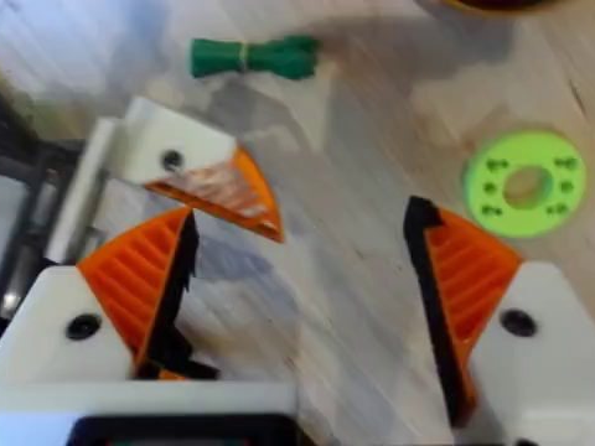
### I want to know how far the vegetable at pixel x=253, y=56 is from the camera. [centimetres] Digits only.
34.0

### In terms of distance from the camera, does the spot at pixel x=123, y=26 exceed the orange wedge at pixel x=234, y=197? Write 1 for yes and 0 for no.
1

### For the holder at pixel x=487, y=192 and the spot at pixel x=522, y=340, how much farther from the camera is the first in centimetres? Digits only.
26.1

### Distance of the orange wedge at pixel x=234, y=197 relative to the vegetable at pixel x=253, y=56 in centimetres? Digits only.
15.8

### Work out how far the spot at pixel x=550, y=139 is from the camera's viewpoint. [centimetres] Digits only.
35.1

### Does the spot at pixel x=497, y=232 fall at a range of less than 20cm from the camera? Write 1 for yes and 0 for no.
0

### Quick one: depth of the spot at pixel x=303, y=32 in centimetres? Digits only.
35.6

